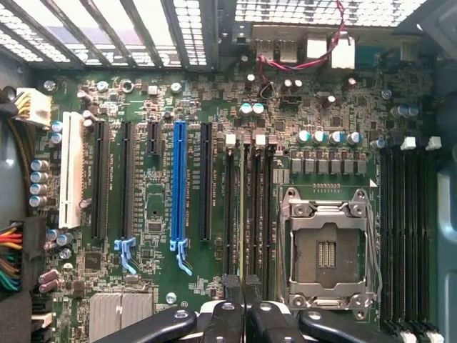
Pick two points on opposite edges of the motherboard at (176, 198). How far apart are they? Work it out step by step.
True size ≈ 29.8 cm
Edge pixels: (35, 206), (416, 185)
Size in pixels = √((416 − 35)² + (206 − 185)²) = 382 px
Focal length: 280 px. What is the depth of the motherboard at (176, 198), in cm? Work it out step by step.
Distance from the camera = focal length × true size / size in pixels = 280 × 29.8 / 382 = 21.8 cm
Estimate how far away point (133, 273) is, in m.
0.203
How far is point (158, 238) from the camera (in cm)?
21.9
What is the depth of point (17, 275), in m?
0.191
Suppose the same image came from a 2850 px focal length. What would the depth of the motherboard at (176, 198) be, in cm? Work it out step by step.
Distance from the camera = focal length × true size / size in pixels = 2850 × 29.8 / 382 = 222.3 cm
